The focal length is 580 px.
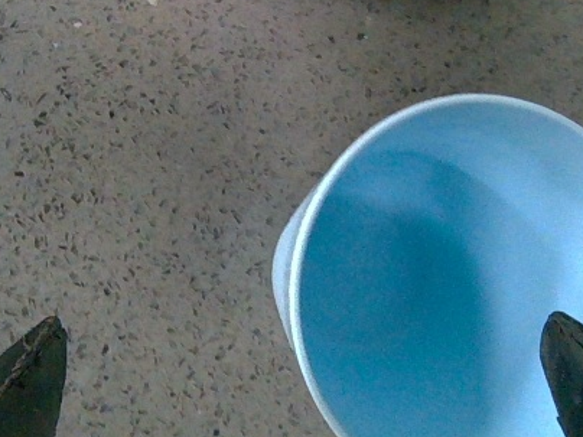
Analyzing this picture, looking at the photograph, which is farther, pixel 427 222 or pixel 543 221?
pixel 427 222

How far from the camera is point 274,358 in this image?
0.584 feet

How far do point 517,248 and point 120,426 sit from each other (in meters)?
0.121

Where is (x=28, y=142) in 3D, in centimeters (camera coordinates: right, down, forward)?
(-7.9, -2.3, 16.7)

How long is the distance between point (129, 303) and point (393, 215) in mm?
87

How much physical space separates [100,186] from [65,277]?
0.095 ft

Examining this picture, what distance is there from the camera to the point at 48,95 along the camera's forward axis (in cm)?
16.9

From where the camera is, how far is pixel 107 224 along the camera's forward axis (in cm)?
17.0

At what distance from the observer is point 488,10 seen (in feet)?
0.669

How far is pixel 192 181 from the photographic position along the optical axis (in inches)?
6.95

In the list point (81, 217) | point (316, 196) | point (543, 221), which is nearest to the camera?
point (316, 196)

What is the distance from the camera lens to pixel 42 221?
166 mm

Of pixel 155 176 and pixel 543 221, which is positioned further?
pixel 155 176

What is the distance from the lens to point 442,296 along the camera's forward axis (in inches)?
7.36

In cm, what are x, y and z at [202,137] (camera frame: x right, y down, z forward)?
(-2.8, -2.5, 17.8)

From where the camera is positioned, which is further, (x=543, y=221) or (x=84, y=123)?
(x=84, y=123)

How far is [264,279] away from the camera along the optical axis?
17.9 cm

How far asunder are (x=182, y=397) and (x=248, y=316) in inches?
1.22

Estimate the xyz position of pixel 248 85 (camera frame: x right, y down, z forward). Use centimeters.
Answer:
(-1.4, -4.3, 18.3)

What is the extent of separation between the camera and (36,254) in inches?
6.49

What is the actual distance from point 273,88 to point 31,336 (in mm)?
119

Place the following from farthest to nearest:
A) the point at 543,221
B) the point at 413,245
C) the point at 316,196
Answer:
the point at 413,245
the point at 543,221
the point at 316,196

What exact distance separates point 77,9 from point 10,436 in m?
0.138
